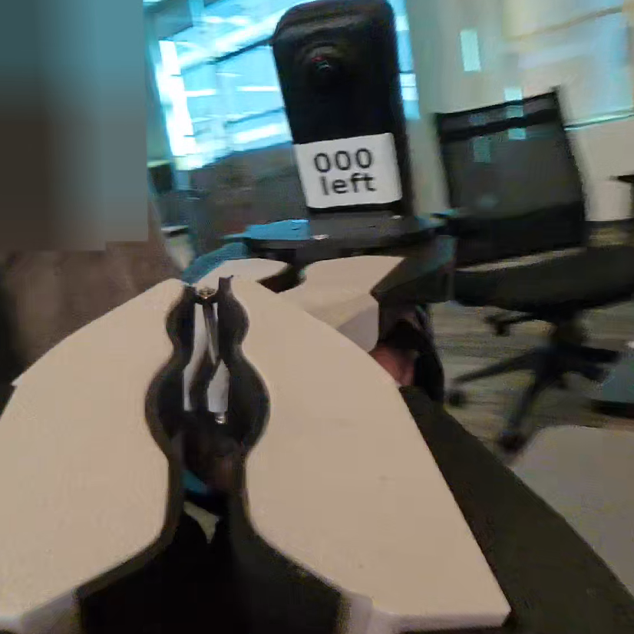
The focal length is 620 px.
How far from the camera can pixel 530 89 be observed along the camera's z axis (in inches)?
198.60

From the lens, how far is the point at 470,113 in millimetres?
2305

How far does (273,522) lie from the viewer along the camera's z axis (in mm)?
74

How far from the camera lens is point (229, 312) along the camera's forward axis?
12.0 centimetres

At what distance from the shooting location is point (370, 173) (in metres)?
0.26

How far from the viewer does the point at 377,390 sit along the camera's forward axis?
9.8cm

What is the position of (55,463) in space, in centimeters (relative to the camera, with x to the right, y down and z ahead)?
(-3.4, 1.9, 7.6)

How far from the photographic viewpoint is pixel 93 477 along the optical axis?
0.246 ft

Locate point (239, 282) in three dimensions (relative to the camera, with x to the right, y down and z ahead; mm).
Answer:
(-16, -7, 122)

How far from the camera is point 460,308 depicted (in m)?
3.57

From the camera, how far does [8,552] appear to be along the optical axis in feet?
0.21
